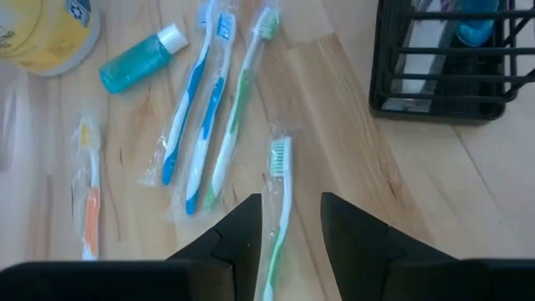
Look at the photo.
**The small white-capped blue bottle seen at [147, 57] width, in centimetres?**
About 3.1cm, judging by the image.

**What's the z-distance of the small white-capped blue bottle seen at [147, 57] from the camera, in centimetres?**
25.6cm from the camera.

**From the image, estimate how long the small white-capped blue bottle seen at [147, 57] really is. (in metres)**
I'd say 0.091m.

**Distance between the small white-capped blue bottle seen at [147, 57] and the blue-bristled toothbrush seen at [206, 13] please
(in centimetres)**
Roughly 7.1cm in a straight line.

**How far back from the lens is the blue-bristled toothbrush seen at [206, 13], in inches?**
10.3in.

